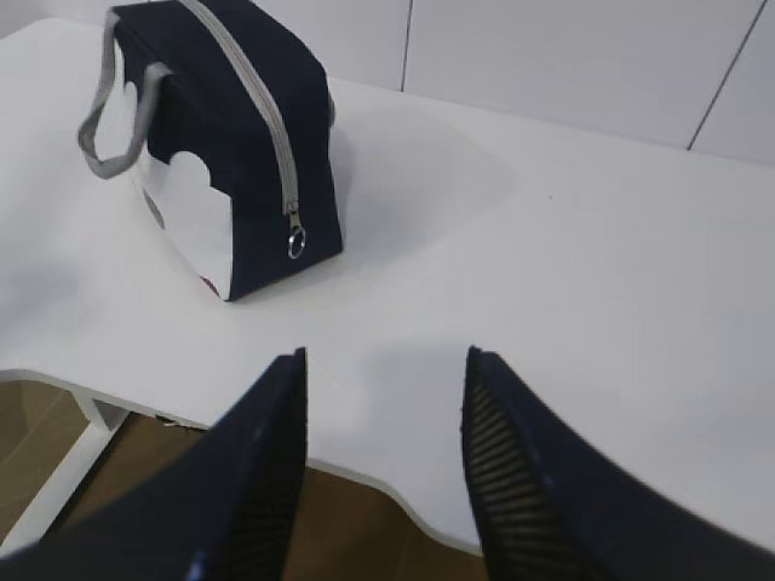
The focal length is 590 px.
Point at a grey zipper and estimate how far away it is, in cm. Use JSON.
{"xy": [246, 72], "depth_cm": 46.4}
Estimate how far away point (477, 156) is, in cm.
76.4
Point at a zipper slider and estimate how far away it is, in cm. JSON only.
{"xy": [297, 241], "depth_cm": 54.0}
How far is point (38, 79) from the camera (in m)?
0.84
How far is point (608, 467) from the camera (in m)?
0.08
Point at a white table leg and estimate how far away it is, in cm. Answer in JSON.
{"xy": [105, 418], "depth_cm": 127.1}
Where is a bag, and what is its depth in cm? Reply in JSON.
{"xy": [235, 115], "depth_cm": 45.2}
